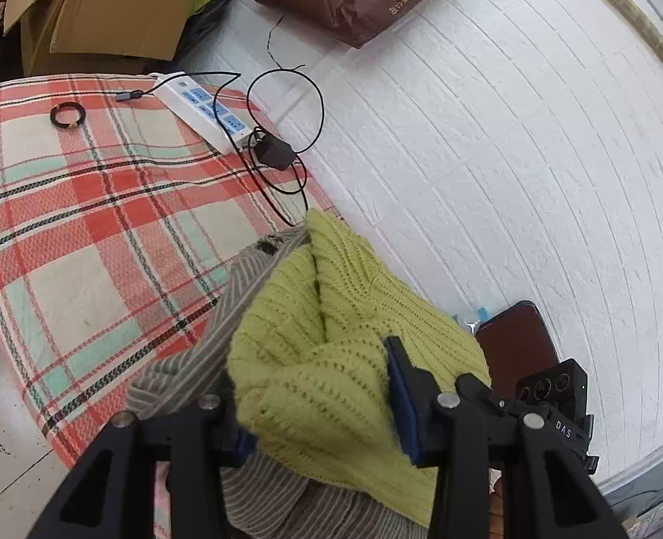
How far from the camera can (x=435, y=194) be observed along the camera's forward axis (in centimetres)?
57.2

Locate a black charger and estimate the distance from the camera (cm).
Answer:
(274,151), 49.5 cm

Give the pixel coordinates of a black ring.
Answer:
[66,115]

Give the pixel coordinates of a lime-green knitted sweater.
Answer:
(335, 354)

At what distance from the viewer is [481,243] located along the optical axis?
56.6 cm

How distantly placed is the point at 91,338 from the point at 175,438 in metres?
0.20

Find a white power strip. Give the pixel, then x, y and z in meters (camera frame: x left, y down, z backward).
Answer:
(203, 110), at (0.200, -0.250, -0.392)

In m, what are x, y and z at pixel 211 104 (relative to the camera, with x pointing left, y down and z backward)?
(0.199, -0.273, -0.414)

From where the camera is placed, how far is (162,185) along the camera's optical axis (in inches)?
12.40

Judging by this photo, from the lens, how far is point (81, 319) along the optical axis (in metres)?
0.18

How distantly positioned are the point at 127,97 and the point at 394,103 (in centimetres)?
49.0

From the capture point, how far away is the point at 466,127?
0.50 metres

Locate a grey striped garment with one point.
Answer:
[301,505]

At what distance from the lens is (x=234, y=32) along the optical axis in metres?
0.58

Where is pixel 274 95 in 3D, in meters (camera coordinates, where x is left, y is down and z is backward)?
(0.132, -0.408, -0.613)

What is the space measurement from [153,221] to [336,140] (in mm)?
443

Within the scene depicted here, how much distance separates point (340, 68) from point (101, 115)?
484mm

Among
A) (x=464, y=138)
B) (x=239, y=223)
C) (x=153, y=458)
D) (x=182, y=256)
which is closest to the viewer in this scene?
(x=153, y=458)

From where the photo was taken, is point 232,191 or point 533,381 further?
point 232,191

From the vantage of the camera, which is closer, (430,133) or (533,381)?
(533,381)

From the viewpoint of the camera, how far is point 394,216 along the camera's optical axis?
2.024 feet

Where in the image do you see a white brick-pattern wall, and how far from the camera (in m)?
(535, 158), 0.468 m

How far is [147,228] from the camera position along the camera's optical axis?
0.27m
